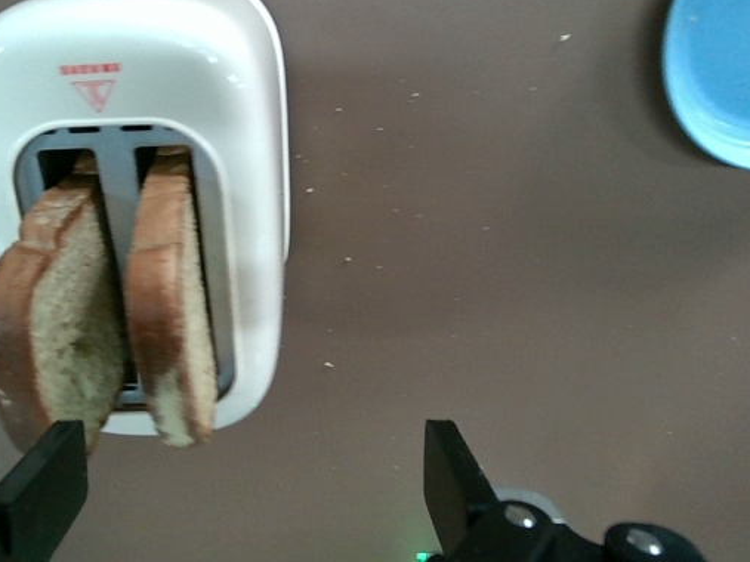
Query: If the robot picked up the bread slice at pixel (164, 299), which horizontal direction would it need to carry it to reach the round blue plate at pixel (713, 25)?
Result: right
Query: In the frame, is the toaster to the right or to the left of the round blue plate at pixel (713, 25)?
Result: left
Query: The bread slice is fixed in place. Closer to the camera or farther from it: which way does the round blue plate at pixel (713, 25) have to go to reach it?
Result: closer
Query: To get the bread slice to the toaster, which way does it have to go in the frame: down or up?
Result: up
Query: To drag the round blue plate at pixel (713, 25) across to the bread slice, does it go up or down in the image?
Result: down
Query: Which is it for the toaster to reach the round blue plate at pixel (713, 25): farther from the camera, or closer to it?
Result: farther
